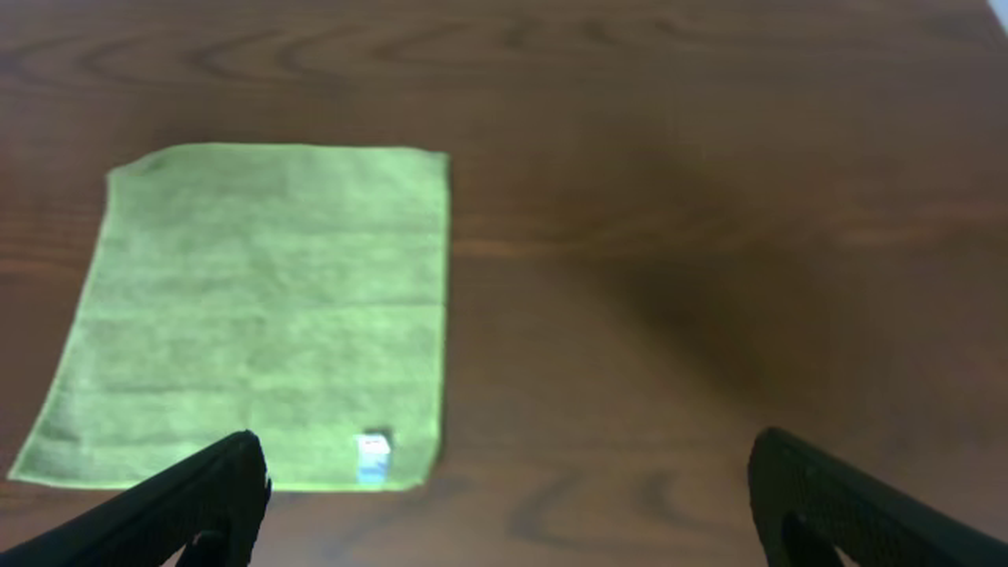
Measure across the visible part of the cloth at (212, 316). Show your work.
Actual span ≈ 30.9 cm
Edge pixels: (78, 314), (443, 321)
Span in the image = √((443 - 78)² + (321 - 314)²) = 365 px
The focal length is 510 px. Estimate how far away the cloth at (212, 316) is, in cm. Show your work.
Distance = focal length · actual span / span in the image = 510 · 30.9 / 365 = 43.2 cm
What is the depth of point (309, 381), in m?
0.405
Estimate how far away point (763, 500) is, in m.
0.088
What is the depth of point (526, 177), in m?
0.483
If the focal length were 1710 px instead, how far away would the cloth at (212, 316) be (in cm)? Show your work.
Distance = focal length · actual span / span in the image = 1710 · 30.9 / 365 = 144.8 cm
